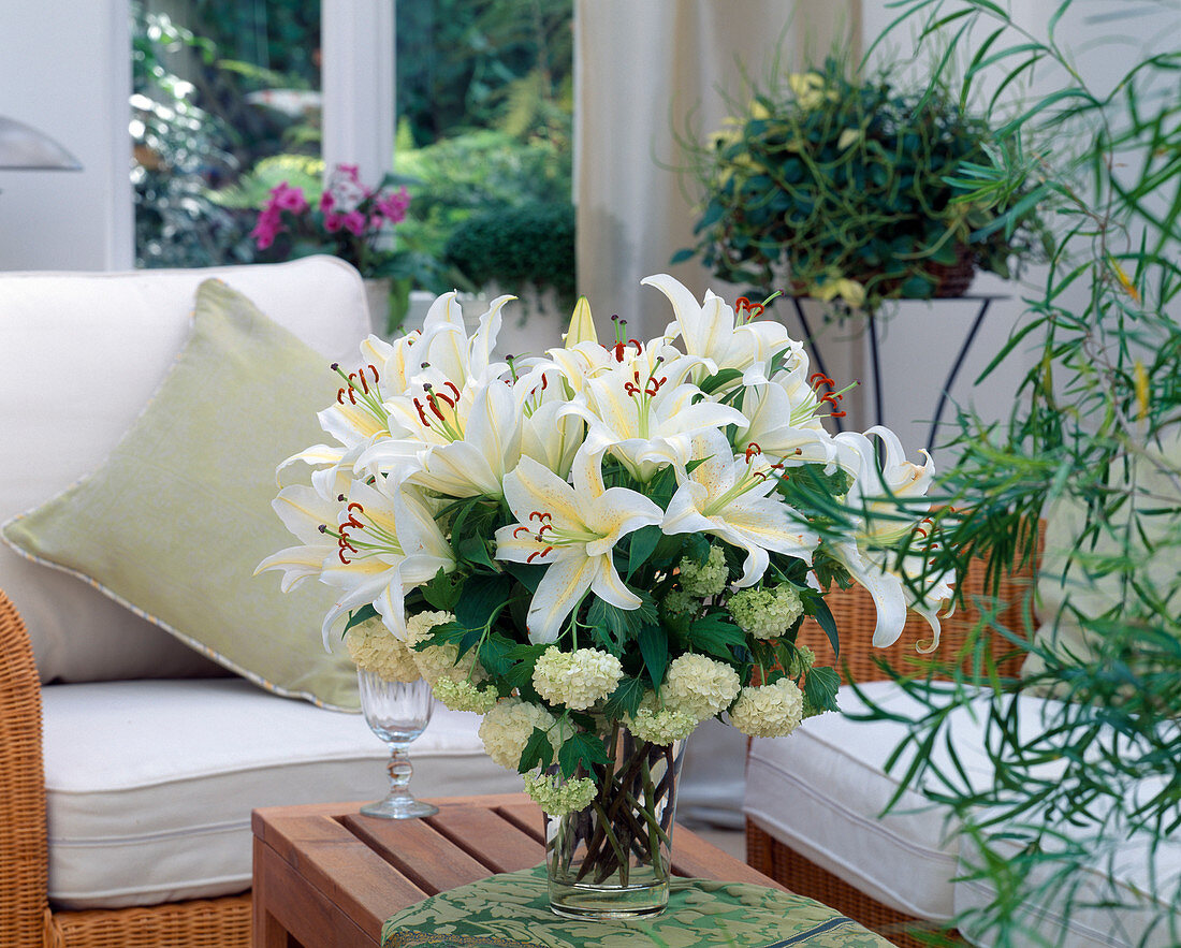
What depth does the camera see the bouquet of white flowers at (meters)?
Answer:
1.72 metres
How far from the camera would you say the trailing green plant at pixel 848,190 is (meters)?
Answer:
3.29 metres
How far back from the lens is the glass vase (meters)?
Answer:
1.87 metres
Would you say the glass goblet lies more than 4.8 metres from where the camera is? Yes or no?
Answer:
no
